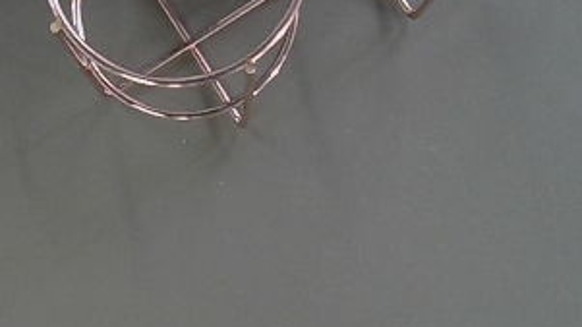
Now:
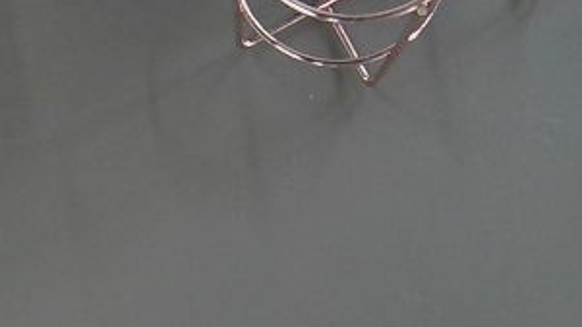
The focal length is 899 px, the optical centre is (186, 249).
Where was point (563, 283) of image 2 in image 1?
[454, 314]
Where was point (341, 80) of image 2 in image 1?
[214, 122]
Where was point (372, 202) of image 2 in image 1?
[254, 245]
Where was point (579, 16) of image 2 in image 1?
[451, 38]
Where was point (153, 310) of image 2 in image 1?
out of view
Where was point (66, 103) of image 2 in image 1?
out of view
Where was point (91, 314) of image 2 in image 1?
out of view
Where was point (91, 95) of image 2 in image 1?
out of view
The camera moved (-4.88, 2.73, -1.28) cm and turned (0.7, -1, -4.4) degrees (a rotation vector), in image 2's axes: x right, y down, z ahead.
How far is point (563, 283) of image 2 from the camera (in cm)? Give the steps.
In image 1: (454, 314)
Lens distortion: small
With the camera's turn undone = (454, 314) rotated by (-0.7, 1, 4.4) degrees = (465, 347)
Disparity in x = 465 - 563 = -98 px
Pixels from centre = 465 - 186 = 279 px
Depth = (focal length · move right - pixels from centre · move ahead) / disparity = (899 · (-4.88) - 279 · (-1.28)) / (-98) = (-4387.12 - (-357.12)) / (-98) = -4030 / (-98) = 41.1 cm
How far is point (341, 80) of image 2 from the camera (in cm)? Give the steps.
In image 1: (214, 122)
Lens distortion: small
With the camera's turn undone = (214, 122) rotated by (-0.7, 1, 4.4) degrees = (239, 136)
Disparity in x = 239 - 341 = -102 px
Pixels from centre = 239 - 186 = 53 px
Depth = (focal length · move right - pixels from centre · move ahead) / disparity = (899 · (-4.88) - 53 · (-1.28)) / (-102) = (-4387.12 - (-67.84)) / (-102) = -4319.28 / (-102) = 42.3 cm
